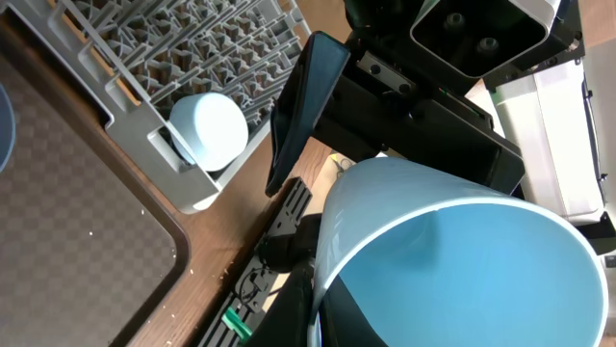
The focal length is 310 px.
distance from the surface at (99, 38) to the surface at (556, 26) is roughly 38.9 centimeters
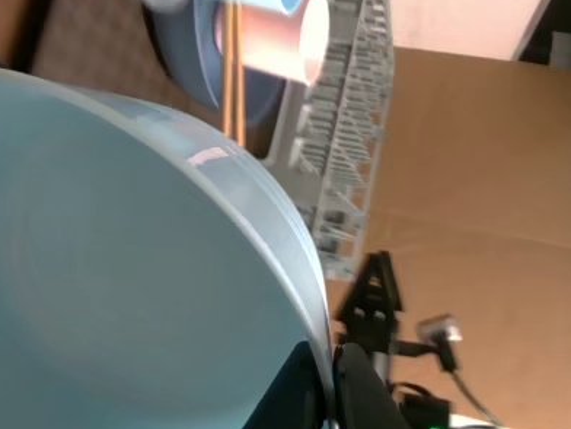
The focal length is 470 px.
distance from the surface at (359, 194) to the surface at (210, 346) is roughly 86.0 centimeters
